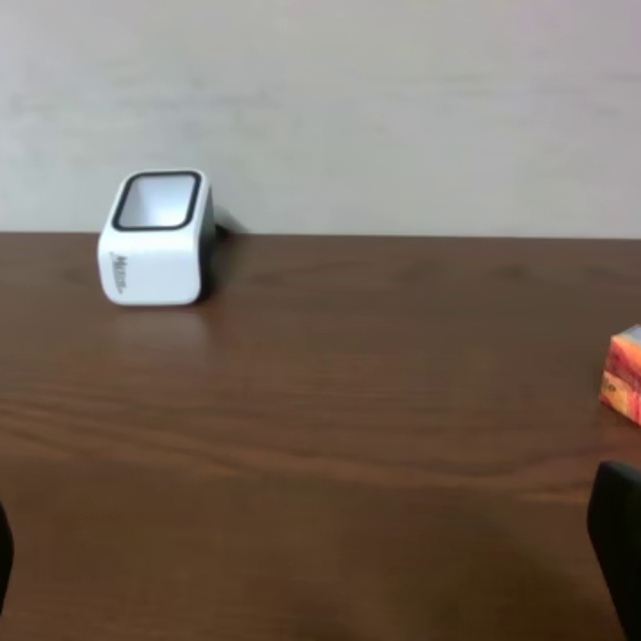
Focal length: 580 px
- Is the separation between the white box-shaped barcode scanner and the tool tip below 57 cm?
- Yes
